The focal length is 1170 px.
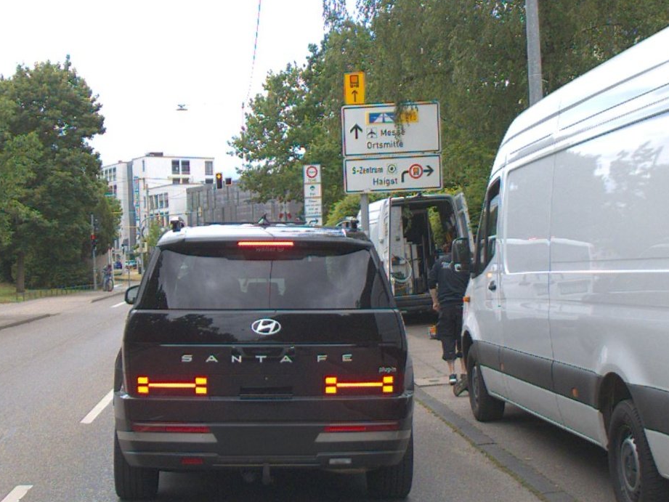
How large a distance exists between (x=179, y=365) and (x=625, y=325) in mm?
2520

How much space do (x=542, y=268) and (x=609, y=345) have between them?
1527 mm

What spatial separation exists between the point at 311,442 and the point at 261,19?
1836cm

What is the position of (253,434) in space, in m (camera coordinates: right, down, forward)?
(-0.46, 0.99, 6.64)

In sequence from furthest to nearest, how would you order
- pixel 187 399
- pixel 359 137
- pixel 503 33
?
pixel 359 137 > pixel 503 33 > pixel 187 399

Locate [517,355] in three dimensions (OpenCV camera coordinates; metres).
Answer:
(1.43, 0.78, 9.27)

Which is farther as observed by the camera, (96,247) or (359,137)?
(96,247)

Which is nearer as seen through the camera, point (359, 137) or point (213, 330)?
point (213, 330)

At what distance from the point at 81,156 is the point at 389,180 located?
37824 millimetres

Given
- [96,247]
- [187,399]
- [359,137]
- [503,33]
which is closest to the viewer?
[187,399]

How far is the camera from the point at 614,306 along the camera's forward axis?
22.3ft

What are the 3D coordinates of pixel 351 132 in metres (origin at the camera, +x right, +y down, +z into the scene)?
(0.34, -2.32, 24.27)

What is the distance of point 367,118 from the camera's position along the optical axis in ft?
79.4

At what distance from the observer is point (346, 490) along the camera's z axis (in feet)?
24.1

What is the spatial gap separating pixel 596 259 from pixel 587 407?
981 millimetres

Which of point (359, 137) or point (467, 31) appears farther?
point (359, 137)

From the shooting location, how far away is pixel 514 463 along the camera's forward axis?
8.90 m

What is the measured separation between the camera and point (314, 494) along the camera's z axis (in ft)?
24.3

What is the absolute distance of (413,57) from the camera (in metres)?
23.4

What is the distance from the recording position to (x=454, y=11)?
2166 centimetres

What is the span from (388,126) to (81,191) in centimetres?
3820

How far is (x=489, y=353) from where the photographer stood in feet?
33.6

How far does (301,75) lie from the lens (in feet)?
212
